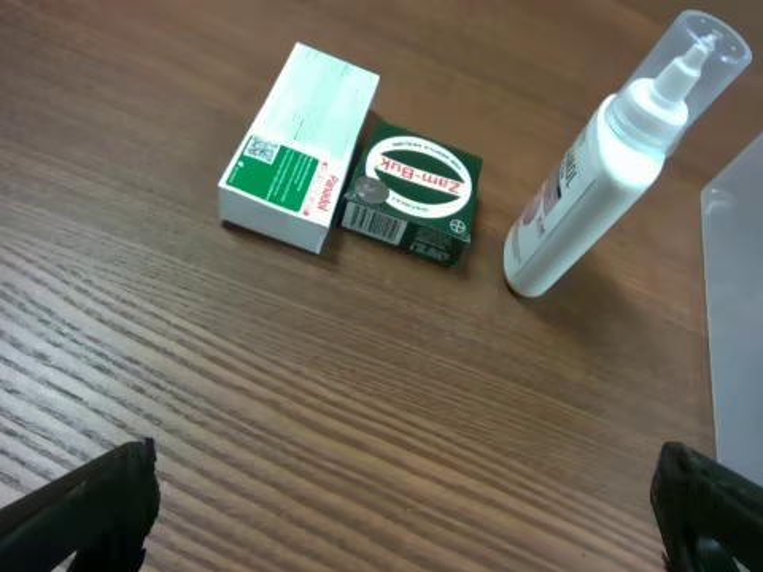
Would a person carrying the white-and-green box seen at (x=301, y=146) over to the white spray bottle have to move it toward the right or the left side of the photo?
right
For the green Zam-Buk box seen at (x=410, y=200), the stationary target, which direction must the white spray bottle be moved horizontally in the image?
left
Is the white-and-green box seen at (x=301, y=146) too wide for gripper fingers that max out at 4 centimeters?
yes
